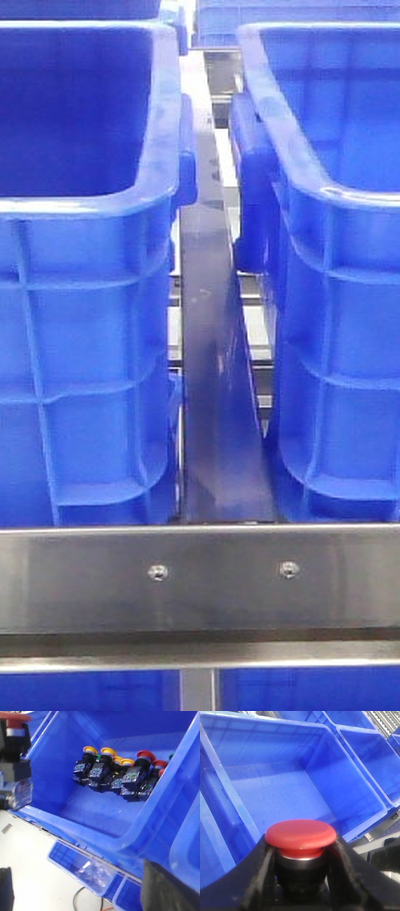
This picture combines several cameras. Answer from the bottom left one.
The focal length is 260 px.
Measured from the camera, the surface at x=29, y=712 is 84.4 cm away.
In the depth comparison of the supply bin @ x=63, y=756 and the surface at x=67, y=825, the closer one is the surface at x=67, y=825.
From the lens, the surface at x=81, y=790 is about 68.1 cm away.
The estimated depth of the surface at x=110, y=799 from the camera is 59.1 cm.
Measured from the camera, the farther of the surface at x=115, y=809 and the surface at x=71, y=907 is the surface at x=71, y=907.
